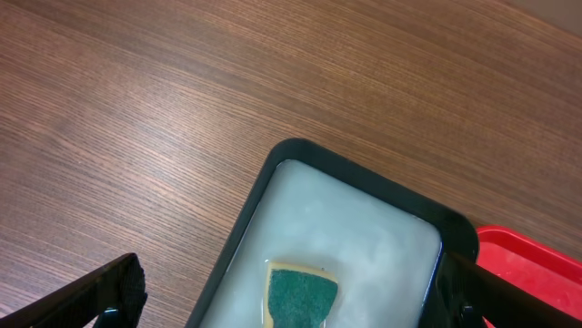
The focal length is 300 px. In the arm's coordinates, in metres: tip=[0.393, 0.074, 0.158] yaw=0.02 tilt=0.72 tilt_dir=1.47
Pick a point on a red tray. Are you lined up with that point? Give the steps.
Red tray: pixel (536, 268)
Where the gripper would land if lowered vertically: (269, 252)
Gap right in the image ~ 0.254 m
Gap up in the image ~ -0.013 m
Image right, in the arm's axes = (cos(yaw), sin(yaw)) = (cos(0.02), sin(0.02)) = (1.000, 0.020)
Image up, in the arm's axes = (-sin(yaw), cos(yaw)) = (-0.020, 1.000)
Move = gap right * image right + gap up * image up = 0.254 * (1.000, 0.020) + (-0.013) * (-0.020, 1.000) = (0.254, -0.008) m
Goal = tip + move = (0.393, 0.074) + (0.254, -0.008) = (0.647, 0.066) m
Length of the move = sqrt(0.254**2 + (-0.008)**2) = 0.254 m
Lined up (within 0.02 m)? 0.254 >= 0.02, so no
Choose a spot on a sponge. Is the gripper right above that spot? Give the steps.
Sponge: pixel (302, 287)
Where the gripper would land if lowered vertically: (269, 252)
Gap right in the image ~ 0.025 m
Gap up in the image ~ -0.023 m
Image right, in the arm's axes = (cos(yaw), sin(yaw)) = (cos(0.02), sin(0.02)) = (1.000, 0.020)
Image up, in the arm's axes = (-sin(yaw), cos(yaw)) = (-0.020, 1.000)
Move = gap right * image right + gap up * image up = 0.025 * (1.000, 0.020) + (-0.023) * (-0.020, 1.000) = (0.025, -0.022) m
Goal = tip + move = (0.393, 0.074) + (0.025, -0.022) = (0.418, 0.052) m
Length of the move = sqrt(0.025**2 + (-0.022)**2) = 0.033 m
Lined up (within 0.02 m)? 0.033 >= 0.02, so no
